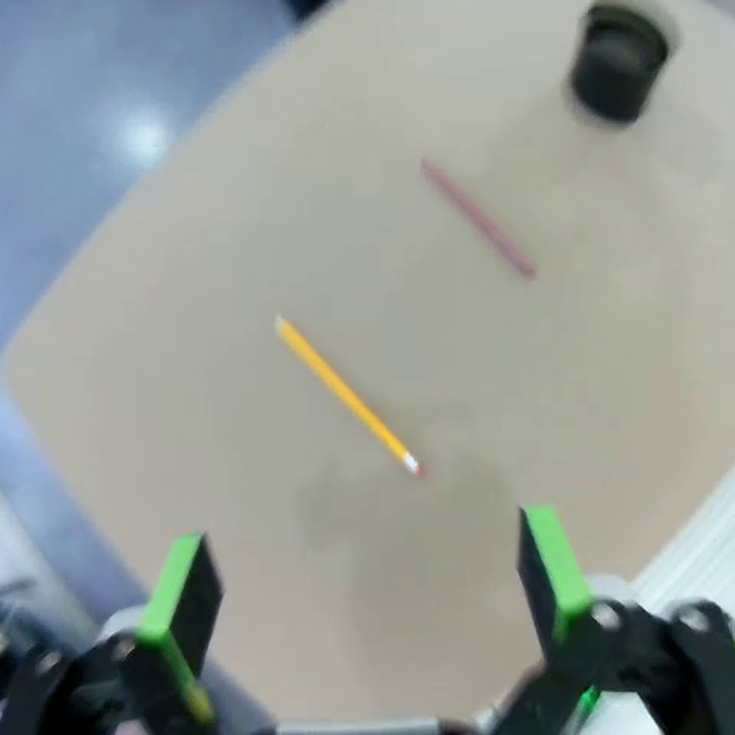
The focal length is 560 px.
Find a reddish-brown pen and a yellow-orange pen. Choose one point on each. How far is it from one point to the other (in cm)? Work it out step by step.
Reddish-brown pen: pixel (432, 169), depth ≈ 47.5 cm
Yellow-orange pen: pixel (291, 337), depth ≈ 47.9 cm
Offset across the image ≈ 19.8 cm
Depth offset = 47.9 − 47.5 = 0.4 cm
Distance = √(offset across the image² + depth offset²) = √(19.8² + 0.4²) = 19.8 cm
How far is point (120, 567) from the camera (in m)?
1.539
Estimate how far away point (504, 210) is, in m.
0.462
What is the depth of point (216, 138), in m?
0.515
